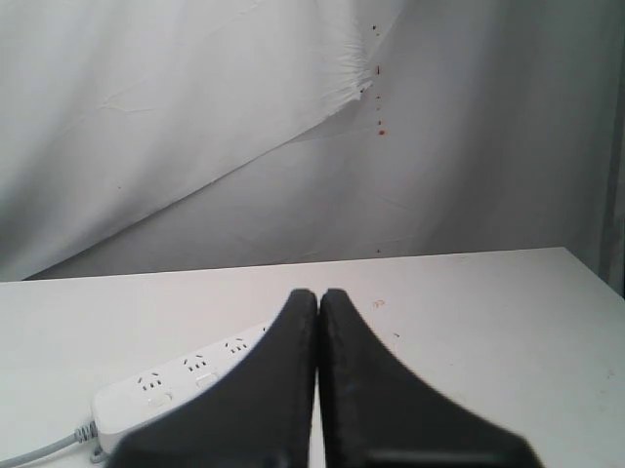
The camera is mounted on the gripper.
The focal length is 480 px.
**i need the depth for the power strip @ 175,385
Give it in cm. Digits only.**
42.4

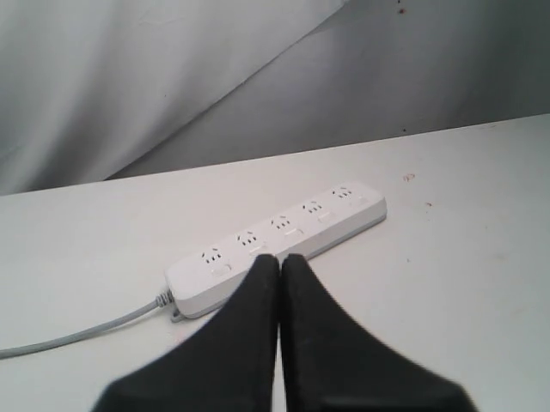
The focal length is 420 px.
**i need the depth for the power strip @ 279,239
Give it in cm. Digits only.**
44.1

